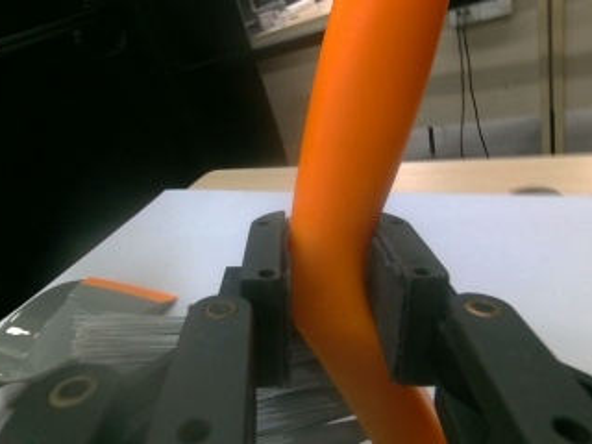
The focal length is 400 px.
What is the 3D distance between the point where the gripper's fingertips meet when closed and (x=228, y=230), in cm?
39.6

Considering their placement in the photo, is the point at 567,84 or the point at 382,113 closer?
the point at 382,113

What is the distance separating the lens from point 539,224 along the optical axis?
325 mm

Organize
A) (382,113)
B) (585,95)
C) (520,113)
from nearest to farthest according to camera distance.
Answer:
(382,113), (585,95), (520,113)

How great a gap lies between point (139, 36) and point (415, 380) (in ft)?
4.73

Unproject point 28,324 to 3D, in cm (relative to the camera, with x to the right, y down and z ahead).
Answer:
(-30.1, 11.6, 44.5)

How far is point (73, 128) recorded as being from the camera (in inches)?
43.94

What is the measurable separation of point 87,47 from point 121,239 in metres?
0.85

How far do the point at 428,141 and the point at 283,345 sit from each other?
1.88m

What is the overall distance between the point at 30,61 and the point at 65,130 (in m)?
0.19

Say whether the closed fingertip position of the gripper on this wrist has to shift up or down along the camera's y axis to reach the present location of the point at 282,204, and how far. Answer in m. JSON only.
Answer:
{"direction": "up", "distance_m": 0.028}

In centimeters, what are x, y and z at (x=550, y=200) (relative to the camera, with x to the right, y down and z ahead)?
(21.6, -1.8, 34.3)

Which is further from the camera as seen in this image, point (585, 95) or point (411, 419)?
point (585, 95)

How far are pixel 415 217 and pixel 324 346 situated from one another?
0.32m

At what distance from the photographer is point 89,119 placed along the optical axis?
45.45 inches

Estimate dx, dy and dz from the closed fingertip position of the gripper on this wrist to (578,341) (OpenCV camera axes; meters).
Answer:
(0.159, 0.064, 0.125)

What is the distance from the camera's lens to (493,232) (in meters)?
0.34

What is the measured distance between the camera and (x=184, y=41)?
135.8cm

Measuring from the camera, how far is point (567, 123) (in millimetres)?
1305

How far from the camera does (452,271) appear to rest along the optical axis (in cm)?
31.7

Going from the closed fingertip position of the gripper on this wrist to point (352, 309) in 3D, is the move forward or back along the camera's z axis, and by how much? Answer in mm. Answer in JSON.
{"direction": "back", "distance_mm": 24}

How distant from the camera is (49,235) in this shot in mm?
1057

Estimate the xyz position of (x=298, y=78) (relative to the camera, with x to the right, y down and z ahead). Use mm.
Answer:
(10, -556, 1558)

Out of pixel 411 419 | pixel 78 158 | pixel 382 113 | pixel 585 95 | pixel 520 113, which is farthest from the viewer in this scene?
pixel 520 113

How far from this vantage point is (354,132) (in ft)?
0.25

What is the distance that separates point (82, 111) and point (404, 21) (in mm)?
1268

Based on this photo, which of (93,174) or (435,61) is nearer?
(93,174)
